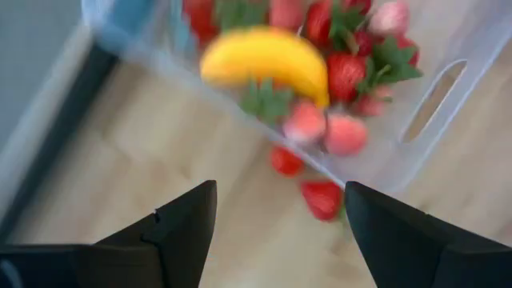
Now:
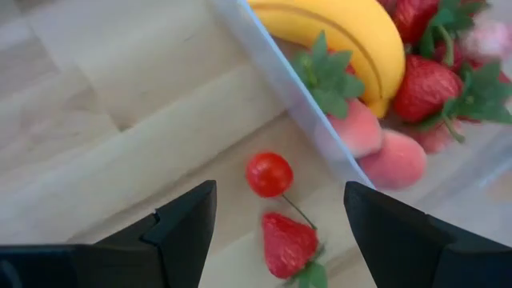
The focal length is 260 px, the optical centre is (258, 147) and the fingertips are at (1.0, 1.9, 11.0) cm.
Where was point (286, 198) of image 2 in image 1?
[309, 172]
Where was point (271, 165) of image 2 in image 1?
[287, 158]
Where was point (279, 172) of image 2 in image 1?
[294, 160]
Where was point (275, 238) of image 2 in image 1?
[312, 198]
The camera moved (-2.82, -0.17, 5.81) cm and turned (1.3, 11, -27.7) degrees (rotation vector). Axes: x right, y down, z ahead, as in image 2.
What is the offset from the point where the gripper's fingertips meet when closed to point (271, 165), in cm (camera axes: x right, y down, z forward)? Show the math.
In image 1: (287, 158)
Lens distortion: small
Without the rotation = (287, 158) rotated by (-1.3, -11, 27.7) degrees = (229, 164)
Shift in x = 229 − 271 = -42 px
Pixels from centre = 229 − 258 = -29 px
Depth = (focal length × move right − pixels from centre × move ahead) / shift = (260 × (-2.82) − (-29) × 5.81) / (-42) = (-733.2 − (-168.49)) / (-42) = -564.71 / (-42) = 13.4 cm
Right of the camera = (x − centre x) × depth / focal length = (271 − 258) × 13.4 / 260 = 0.7 cm
Down from the camera = (y − centre y) × depth / focal length = (165 − 147) × 13.4 / 260 = 0.9 cm
From the fingertips = (right, down, depth) − fingertips = (0.7, 0.9, 13.4) − (1.0, 1.9, 11.0) = (-0.3, -1.0, 2.4) cm
Is that point where the fingertips would close? no
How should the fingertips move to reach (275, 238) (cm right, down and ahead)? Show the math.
In image 1: (312, 198)
Lens distortion: small
Without the rotation = (312, 198) rotated by (-1.3, -11, 27.7) degrees = (232, 211)
Shift in x = 232 − 275 = -43 px
Pixels from centre = 232 − 258 = -26 px
Depth = (focal length × move right − pixels from centre × move ahead) / shift = (260 × (-2.82) − (-26) × 5.81) / (-43) = (-733.2 − (-151.06)) / (-43) = -582.14 / (-43) = 13.5 cm
Right of the camera = (x − centre x) × depth / focal length = (275 − 258) × 13.5 / 260 = 0.9 cm
Down from the camera = (y − centre y) × depth / focal length = (238 − 147) × 13.5 / 260 = 4.7 cm
From the fingertips = (right, down, depth) − fingertips = (0.9, 4.7, 13.5) − (1.0, 1.9, 11.0) = (-0.1, 2.8, 2.5) cm
Is that point where the fingertips would close? no
